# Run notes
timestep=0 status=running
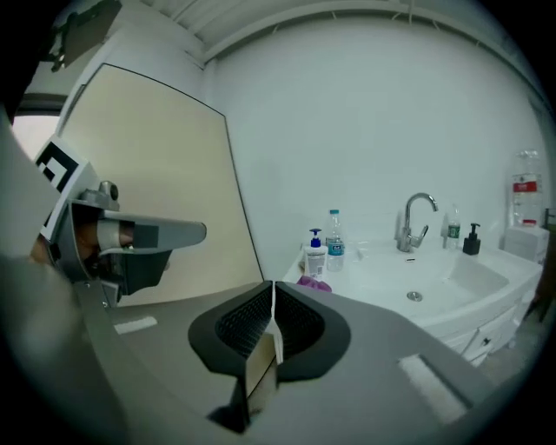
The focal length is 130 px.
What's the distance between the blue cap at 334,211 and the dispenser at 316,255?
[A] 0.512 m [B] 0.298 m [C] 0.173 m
[C] 0.173 m
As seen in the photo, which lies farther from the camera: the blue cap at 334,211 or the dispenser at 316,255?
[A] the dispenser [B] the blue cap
[B] the blue cap
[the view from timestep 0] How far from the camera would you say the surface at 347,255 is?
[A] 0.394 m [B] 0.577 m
[B] 0.577 m
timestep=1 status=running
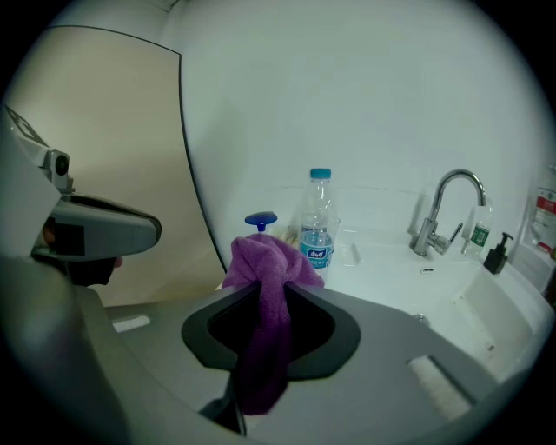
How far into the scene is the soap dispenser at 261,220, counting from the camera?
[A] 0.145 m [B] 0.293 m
[A] 0.145 m
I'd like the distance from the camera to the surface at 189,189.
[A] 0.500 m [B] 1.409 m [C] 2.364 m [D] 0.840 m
[A] 0.500 m
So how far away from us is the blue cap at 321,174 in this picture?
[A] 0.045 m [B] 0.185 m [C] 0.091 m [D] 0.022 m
[B] 0.185 m
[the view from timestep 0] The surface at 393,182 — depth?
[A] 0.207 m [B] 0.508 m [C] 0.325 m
[B] 0.508 m
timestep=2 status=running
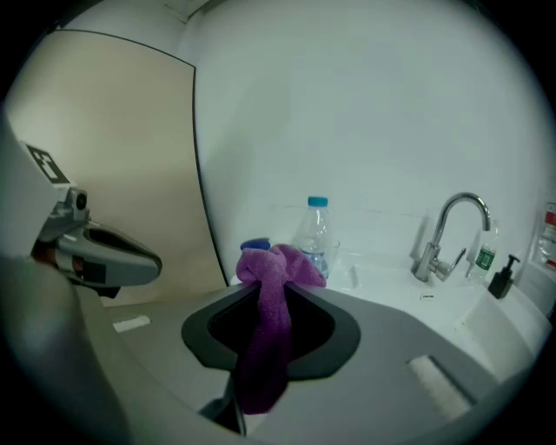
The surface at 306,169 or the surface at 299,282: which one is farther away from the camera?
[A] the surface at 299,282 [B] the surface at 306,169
[B] the surface at 306,169
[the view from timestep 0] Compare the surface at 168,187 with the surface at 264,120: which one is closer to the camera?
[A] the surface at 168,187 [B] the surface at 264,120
[A] the surface at 168,187
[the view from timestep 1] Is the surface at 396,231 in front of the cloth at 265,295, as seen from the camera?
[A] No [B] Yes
[A] No
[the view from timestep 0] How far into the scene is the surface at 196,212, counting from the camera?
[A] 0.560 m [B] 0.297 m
[A] 0.560 m
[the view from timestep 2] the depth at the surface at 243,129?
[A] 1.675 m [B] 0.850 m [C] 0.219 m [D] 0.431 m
[D] 0.431 m
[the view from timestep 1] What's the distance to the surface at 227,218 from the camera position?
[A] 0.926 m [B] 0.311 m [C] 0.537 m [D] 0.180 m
[C] 0.537 m
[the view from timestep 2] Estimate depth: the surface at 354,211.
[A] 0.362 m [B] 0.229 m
[A] 0.362 m
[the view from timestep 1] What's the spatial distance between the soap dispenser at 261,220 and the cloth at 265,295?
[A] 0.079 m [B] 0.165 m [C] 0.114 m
[A] 0.079 m
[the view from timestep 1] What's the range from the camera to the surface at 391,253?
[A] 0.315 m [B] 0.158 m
[A] 0.315 m
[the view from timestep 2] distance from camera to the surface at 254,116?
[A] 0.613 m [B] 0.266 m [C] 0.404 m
[C] 0.404 m
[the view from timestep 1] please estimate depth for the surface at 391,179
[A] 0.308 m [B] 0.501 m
[A] 0.308 m
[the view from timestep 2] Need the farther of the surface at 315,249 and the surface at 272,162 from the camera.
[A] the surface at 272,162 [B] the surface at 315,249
[A] the surface at 272,162
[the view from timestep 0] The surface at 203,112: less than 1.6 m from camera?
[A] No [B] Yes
[B] Yes
